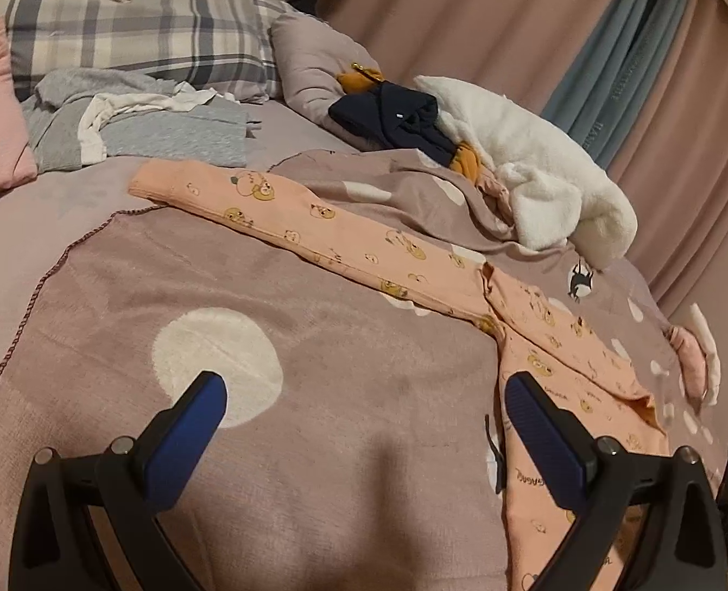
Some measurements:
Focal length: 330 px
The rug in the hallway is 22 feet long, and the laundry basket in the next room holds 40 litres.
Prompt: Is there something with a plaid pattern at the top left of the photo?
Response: Yes, there is a grey and white plaid pillow there.

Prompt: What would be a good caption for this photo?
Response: A peach printed garment lies spread out on a dotted blanket on a bed.

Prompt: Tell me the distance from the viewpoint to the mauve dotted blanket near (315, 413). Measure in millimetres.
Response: 148 mm

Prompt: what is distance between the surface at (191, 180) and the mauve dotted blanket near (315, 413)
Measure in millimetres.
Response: 201 mm

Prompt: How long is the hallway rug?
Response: The hallway rug is 22 feet long.

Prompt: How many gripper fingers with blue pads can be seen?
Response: Two fingers

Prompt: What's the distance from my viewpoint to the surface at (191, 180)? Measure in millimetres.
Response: 228 mm

